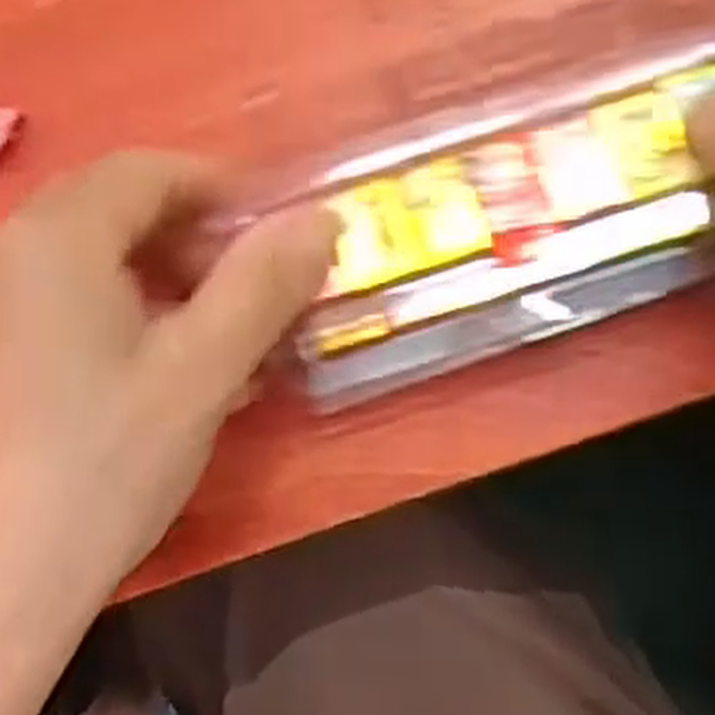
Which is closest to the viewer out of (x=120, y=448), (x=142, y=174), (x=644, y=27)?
(x=120, y=448)

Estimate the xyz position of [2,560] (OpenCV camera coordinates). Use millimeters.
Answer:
(-67, 38, 211)

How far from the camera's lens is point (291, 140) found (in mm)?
327

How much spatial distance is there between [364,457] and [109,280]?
9.1cm

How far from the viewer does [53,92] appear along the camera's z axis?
331 mm

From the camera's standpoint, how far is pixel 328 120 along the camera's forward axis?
33.1cm

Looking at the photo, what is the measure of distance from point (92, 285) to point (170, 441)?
0.036 m

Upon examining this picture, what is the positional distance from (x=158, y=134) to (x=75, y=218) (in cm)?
8.9

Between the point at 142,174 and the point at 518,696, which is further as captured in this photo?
the point at 518,696

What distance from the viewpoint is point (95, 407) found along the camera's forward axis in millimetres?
229

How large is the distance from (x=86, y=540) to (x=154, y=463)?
0.022 metres

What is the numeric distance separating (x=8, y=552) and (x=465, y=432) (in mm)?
132

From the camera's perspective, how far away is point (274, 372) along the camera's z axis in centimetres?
30.1

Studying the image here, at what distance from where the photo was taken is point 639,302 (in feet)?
1.040

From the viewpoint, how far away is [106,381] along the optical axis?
233 mm

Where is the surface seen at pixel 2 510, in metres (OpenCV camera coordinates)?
(-0.067, 0.029, 0.213)

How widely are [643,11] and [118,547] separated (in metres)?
0.208

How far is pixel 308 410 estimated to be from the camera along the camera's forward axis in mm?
302

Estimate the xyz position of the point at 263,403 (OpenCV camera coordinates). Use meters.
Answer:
(-0.025, 0.012, 0.301)

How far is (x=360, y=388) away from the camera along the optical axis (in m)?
0.306

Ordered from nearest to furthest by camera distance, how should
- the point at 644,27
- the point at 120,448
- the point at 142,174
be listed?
1. the point at 120,448
2. the point at 142,174
3. the point at 644,27

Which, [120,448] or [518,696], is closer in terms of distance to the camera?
[120,448]

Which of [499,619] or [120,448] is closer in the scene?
[120,448]
